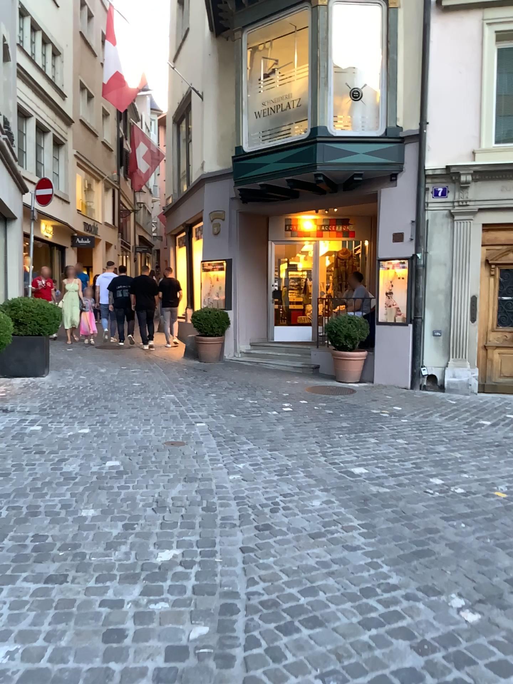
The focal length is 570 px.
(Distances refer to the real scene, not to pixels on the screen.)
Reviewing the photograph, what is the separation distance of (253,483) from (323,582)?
1.40m

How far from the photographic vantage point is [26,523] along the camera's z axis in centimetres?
312

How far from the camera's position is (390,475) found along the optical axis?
4.16 meters

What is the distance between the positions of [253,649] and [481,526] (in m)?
1.76

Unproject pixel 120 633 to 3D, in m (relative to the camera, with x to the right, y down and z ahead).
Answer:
(-0.51, 1.13, 2.14)

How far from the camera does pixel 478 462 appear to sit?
457 centimetres

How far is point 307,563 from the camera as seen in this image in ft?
8.93

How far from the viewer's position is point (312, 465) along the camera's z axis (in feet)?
14.4

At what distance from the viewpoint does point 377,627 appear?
2207mm

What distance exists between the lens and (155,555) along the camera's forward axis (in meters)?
2.79

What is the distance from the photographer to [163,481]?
3.91 metres

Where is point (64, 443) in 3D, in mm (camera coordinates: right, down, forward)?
(-1562, 890, 4648)

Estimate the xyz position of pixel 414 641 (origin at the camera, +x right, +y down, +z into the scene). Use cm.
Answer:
(59, 115, 213)

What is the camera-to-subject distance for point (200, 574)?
8.56ft

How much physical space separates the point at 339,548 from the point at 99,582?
3.90ft
